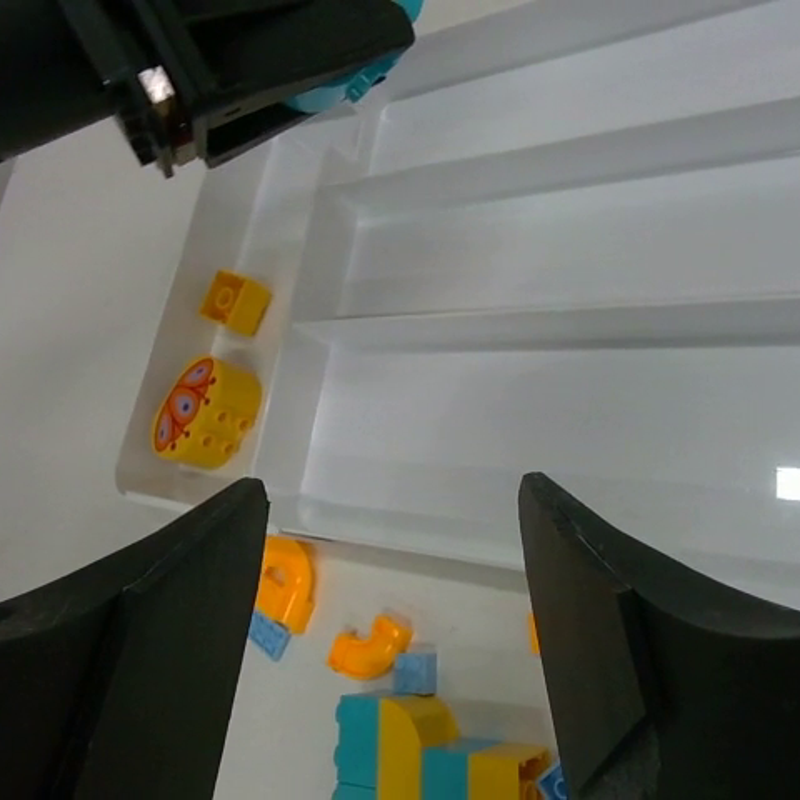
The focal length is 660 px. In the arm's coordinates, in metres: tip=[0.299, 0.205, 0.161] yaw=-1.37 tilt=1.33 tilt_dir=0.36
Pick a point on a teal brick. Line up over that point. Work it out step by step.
Teal brick: at (442, 762)
Where the gripper would land: (586, 571)
Error right in the picture ≈ -0.051 m
Error up in the picture ≈ -0.066 m
Picture right, in the arm's axes = (cos(yaw), sin(yaw)) = (cos(-1.37), sin(-1.37)) = (0.199, -0.980)
Picture up, in the arm's axes = (-sin(yaw), cos(yaw)) = (0.980, 0.199)
Move = error right * picture right + error up * picture up = -0.051 * (0.199, -0.980) + (-0.066) * (0.980, 0.199) = (-0.075, 0.037) m
New position = tip + move = (0.299, 0.205) + (-0.075, 0.037) = (0.224, 0.242) m
Length of the move = sqrt((-0.075)^2 + 0.037^2) = 0.084 m
Lined up already (within 0.02 m)? 0.084 >= 0.02, so no
